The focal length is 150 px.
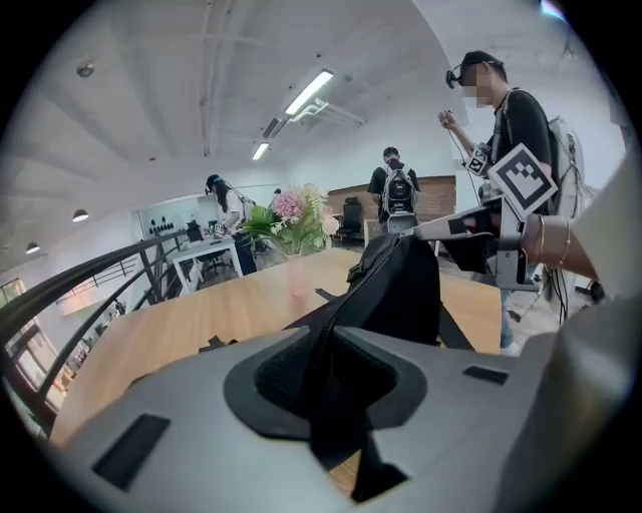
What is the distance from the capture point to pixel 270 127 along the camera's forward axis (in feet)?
8.47

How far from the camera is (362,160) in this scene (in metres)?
2.92

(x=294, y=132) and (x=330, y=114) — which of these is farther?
(x=294, y=132)

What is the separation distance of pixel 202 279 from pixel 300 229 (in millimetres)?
3025

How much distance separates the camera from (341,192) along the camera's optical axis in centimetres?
367.7

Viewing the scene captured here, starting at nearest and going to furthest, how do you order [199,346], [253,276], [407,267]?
[407,267] < [199,346] < [253,276]

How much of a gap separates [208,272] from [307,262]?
3.23 metres

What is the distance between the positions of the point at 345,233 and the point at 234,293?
334.8 centimetres

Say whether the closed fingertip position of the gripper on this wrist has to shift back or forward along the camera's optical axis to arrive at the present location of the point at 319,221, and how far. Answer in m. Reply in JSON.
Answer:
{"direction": "forward", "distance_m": 0.197}

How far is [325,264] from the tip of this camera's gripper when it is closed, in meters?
0.55

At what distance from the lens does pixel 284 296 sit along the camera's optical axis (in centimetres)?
45.1

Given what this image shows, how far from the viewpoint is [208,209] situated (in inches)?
171.17

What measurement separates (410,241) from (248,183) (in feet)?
19.47

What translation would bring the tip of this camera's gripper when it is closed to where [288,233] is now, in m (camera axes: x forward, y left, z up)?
(0.231, 0.084, 0.101)

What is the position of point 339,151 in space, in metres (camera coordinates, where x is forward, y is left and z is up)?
(3.272, -0.440, 2.521)

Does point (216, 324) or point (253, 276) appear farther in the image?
point (253, 276)

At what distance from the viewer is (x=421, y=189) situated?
227.0 centimetres

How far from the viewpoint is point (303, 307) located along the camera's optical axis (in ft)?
1.28

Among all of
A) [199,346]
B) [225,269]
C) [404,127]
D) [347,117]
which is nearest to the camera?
[199,346]

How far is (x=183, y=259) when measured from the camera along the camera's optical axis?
135.4 centimetres

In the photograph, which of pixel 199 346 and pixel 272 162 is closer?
pixel 199 346

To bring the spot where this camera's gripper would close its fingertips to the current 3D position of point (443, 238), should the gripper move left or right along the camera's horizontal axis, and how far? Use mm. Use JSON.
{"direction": "right", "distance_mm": 151}

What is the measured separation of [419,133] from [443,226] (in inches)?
120.09

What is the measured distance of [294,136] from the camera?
11.608ft

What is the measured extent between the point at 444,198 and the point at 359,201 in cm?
179.8

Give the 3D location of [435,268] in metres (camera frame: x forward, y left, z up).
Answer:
(0.190, -0.167, -0.020)

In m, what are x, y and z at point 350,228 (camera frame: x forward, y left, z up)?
(3.605, -0.705, 0.626)
